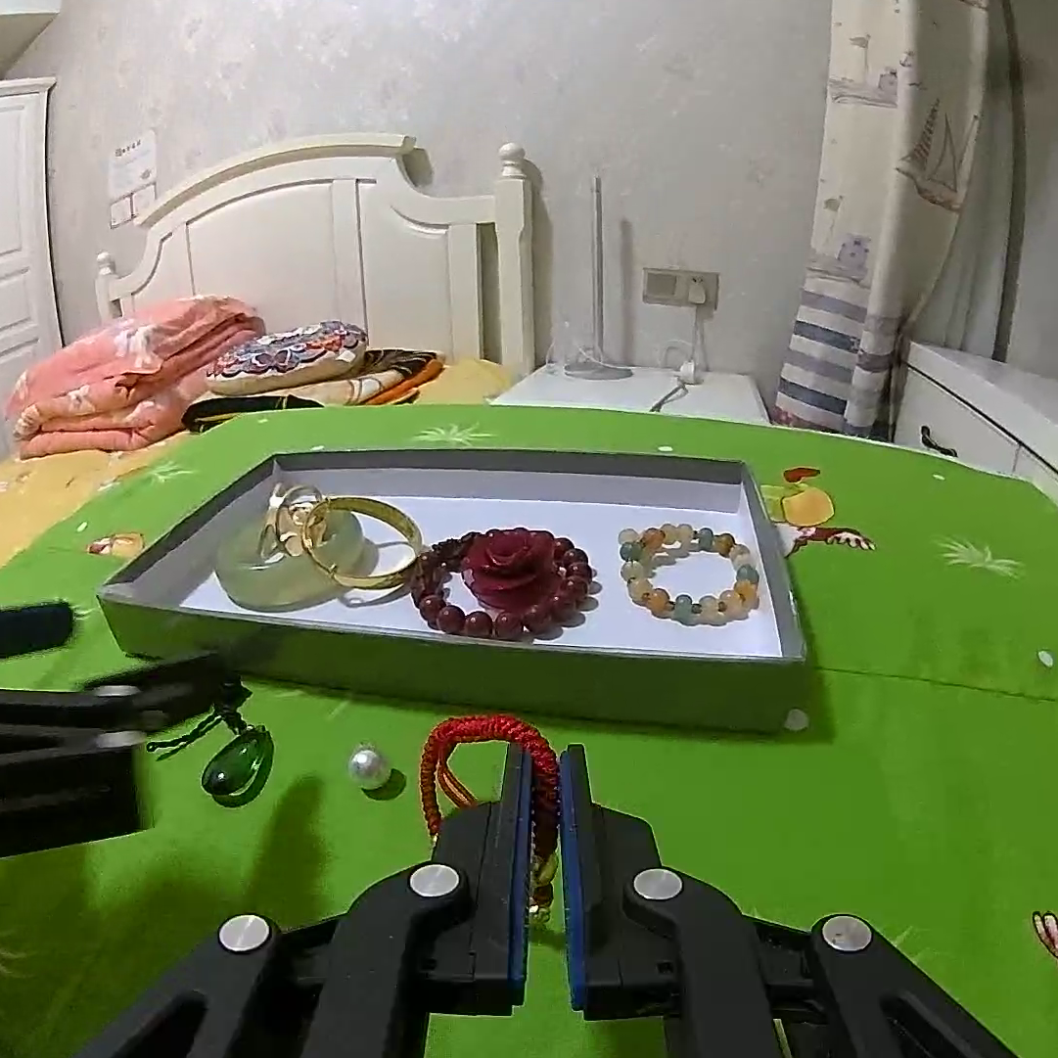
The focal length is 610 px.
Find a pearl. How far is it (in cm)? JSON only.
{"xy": [367, 767], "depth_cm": 17.6}
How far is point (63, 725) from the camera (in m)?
0.102
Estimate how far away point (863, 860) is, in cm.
14.9
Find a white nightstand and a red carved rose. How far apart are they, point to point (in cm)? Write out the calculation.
White nightstand: at (725, 396), depth ≈ 112.0 cm
Red carved rose: at (508, 569), depth ≈ 24.8 cm
Gap across the image ≈ 56.8 cm
Depth gap = 112.0 - 24.8 = 87.2 cm
Distance = sqrt(gap across the image^2 + depth gap^2) = sqrt(56.8^2 + 87.2^2) = 104.1 cm
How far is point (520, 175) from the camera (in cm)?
111.1
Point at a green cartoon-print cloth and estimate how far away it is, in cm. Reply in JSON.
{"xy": [970, 781], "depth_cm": 16.6}
